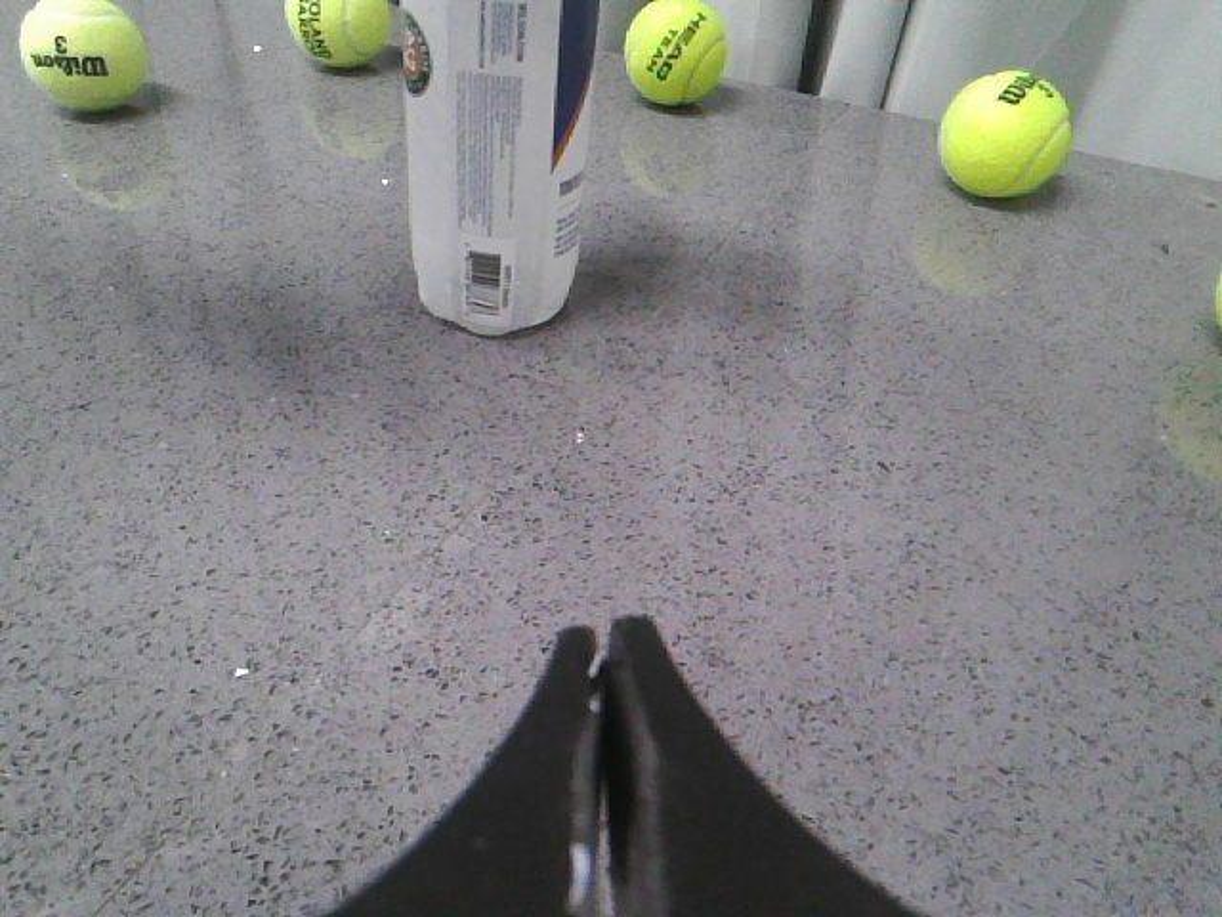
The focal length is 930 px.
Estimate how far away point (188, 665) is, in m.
0.261
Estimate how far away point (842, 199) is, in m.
0.502
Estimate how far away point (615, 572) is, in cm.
29.5
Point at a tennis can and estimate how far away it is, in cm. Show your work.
Position in the image: (493, 161)
Edge pixels: (407, 168), (583, 168)
Apparent size = 583 - 407 = 176 px
Real size ≈ 6.2 cm
Distance from the camera = focal length * real size / apparent size = 930 * 6.2 / 176 = 32.8 cm
